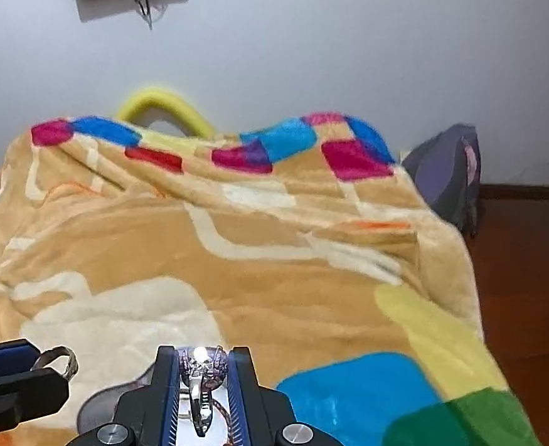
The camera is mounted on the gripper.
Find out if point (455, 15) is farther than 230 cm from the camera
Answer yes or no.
no
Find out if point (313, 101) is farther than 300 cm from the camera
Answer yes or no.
no
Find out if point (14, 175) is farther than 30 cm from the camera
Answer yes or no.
yes
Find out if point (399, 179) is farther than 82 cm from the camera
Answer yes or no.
no
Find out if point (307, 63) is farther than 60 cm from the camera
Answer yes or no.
yes
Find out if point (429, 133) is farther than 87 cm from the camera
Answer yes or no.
yes
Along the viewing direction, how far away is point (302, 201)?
around 60.5 cm
